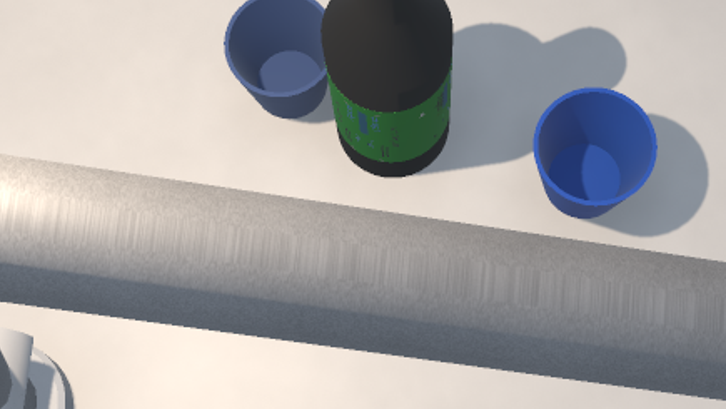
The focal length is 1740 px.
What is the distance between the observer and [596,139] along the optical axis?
3.803 ft

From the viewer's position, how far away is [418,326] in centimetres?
58.0

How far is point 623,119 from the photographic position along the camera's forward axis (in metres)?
1.116

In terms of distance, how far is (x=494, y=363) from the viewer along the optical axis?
595 mm

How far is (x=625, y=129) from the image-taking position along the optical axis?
1124 millimetres

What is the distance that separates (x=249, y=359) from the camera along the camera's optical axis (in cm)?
114.6

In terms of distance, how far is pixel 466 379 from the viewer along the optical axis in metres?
1.138

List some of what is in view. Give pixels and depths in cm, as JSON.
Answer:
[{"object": "bottle", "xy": [389, 59], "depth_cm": 96.9}, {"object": "cup", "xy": [593, 151], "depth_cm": 116.8}]

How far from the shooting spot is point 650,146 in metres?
1.092

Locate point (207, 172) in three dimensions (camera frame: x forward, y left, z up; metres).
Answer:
(1.178, 0.105, 0.021)

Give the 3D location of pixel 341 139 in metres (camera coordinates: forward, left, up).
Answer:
(1.158, 0.014, 0.043)

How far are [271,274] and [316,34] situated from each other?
59.9 cm
